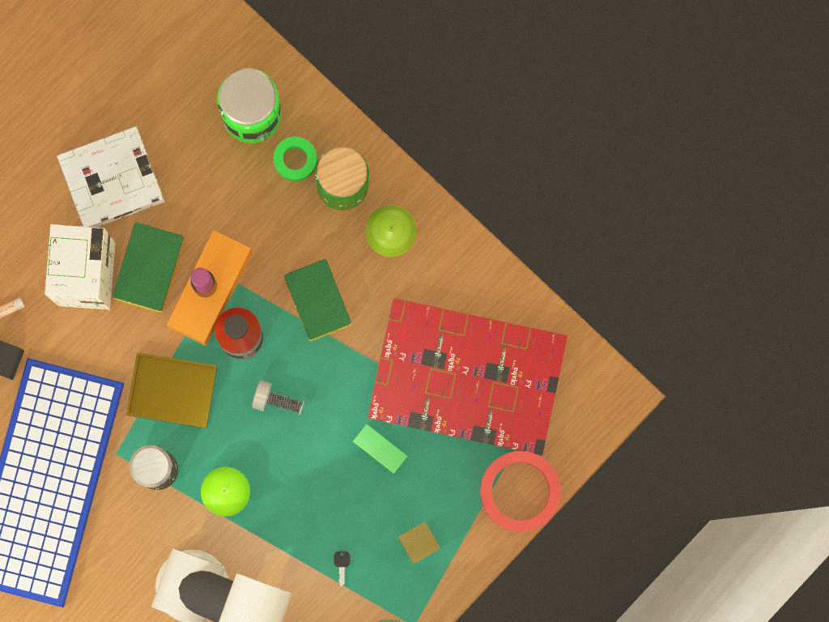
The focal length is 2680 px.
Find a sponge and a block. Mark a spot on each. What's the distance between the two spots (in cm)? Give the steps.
Sponge: at (148, 267), depth ≈ 350.0 cm
Block: at (380, 449), depth ≈ 349.5 cm
Gap in the image plane ≈ 38.3 cm
Depth gap = 350.0 − 349.5 = 0.5 cm
Total distance = √(gap in the image plane² + depth gap²) = √(38.3² + 0.5²) = 38.3 cm
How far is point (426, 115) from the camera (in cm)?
444.8
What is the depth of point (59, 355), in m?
3.52
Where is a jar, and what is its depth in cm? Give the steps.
Pixel: (249, 105)
Edge pixels: (220, 111), (278, 99)
Apparent span = √((278 − 220)² + (111 − 99)²) = 59 px
Real span ≈ 7.6 cm
Depth = focal length × real span ÷ apparent span = 2680 × 7.6 ÷ 59 = 345.2 cm
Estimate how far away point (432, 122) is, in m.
4.45
